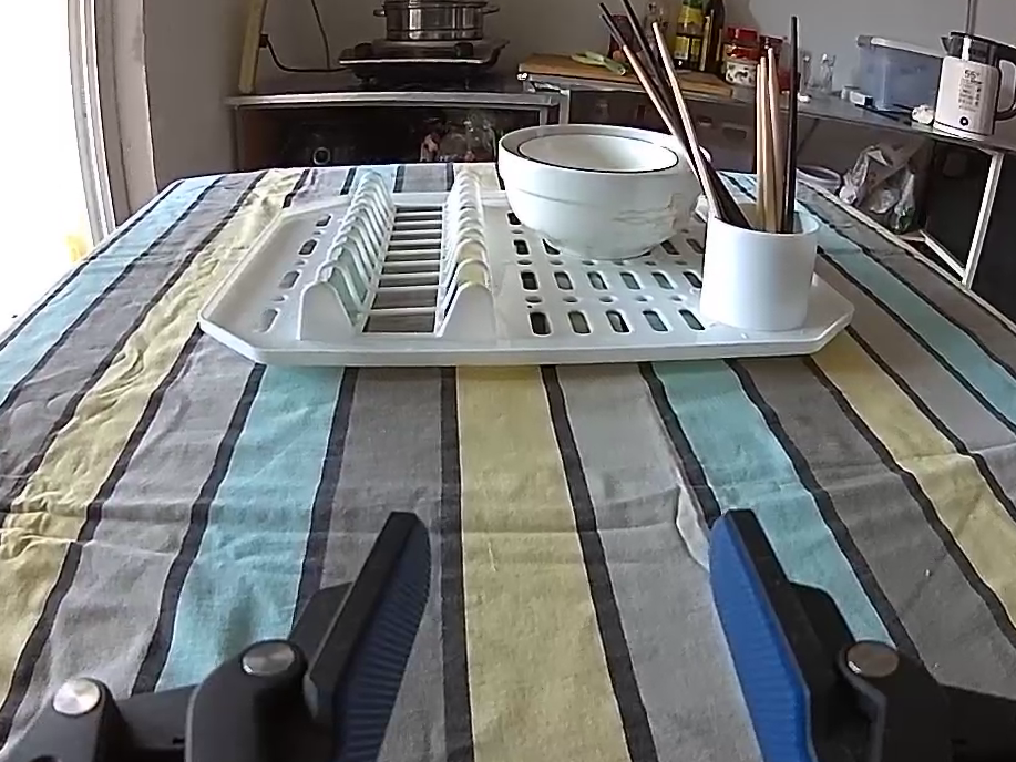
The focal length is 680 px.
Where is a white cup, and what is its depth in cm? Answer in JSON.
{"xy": [757, 276], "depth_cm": 37.3}
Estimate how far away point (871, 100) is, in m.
1.524
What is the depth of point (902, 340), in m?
0.418
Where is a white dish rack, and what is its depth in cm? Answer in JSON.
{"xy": [345, 311], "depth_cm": 34.8}
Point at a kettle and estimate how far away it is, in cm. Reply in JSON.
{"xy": [966, 106], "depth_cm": 124.6}
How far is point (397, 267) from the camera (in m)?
0.453
